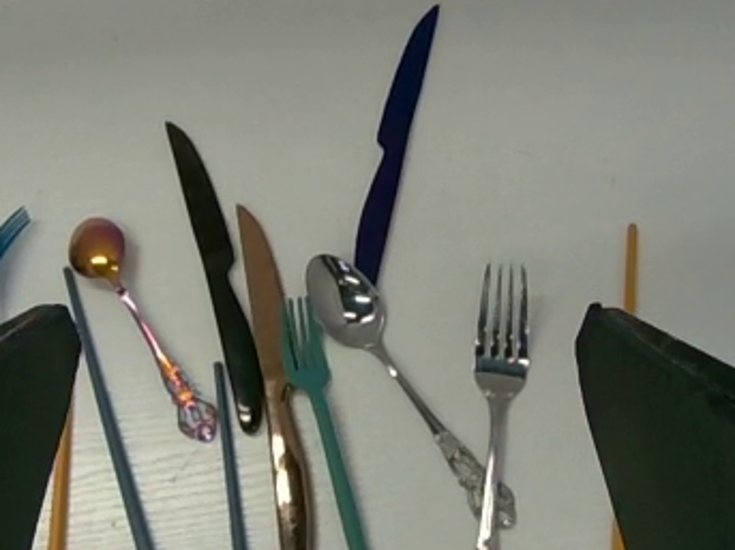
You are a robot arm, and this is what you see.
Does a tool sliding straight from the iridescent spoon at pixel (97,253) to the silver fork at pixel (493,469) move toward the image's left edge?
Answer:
No.
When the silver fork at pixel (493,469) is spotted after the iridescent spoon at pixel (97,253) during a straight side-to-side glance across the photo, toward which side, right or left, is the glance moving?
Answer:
Right.
